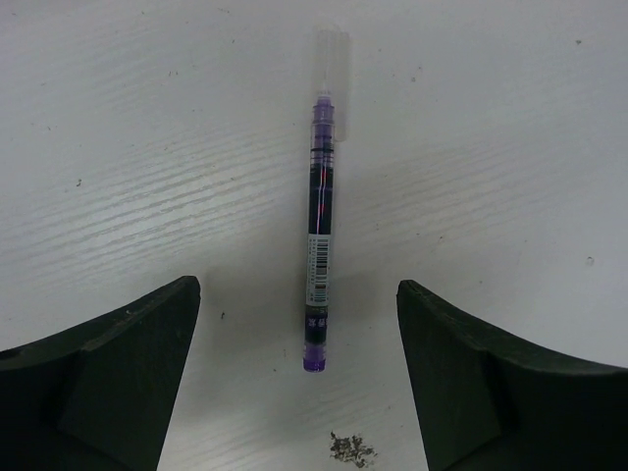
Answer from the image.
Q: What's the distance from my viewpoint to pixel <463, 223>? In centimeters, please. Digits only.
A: 16.5
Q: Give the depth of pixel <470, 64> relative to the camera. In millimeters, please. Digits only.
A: 159
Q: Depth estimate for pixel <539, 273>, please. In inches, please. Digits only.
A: 6.7
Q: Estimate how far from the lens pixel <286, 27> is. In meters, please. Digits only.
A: 0.151
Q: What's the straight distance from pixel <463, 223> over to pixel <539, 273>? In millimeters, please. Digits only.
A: 43
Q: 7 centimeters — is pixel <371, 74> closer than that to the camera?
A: No
